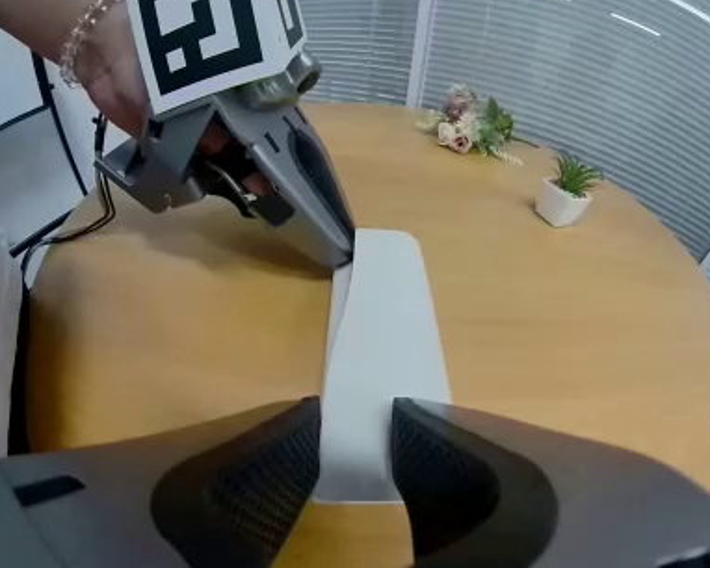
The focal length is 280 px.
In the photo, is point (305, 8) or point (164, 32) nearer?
point (164, 32)

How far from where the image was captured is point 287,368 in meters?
0.164

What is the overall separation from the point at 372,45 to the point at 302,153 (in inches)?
33.62

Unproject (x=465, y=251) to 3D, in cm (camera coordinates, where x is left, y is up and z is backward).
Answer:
(-10.7, 3.0, -25.9)

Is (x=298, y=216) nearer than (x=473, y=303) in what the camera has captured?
Yes

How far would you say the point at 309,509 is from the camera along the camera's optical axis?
11.4 centimetres

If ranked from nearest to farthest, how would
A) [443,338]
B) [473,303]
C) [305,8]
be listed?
[443,338] → [473,303] → [305,8]

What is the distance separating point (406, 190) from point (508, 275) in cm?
16.8

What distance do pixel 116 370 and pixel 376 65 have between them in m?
1.007

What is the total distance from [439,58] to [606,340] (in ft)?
2.825

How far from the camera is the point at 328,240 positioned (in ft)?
0.604

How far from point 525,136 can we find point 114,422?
39.13 inches

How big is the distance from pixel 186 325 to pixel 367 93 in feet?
3.137

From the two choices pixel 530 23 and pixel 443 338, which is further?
pixel 530 23

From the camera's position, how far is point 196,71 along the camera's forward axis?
0.299 ft

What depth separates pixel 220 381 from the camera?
0.153 m

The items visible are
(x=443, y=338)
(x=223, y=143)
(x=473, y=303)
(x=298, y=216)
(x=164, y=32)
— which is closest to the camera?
(x=164, y=32)

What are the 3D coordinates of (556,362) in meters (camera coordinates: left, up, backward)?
(-0.145, -0.060, -0.176)

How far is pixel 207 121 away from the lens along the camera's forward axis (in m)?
0.109

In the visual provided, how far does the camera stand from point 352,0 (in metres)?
0.642

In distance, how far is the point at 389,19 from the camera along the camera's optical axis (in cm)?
64.2

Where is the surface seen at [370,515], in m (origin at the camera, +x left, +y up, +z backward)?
(-0.008, -0.117, -0.121)

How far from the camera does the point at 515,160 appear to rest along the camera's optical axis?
18.57 inches
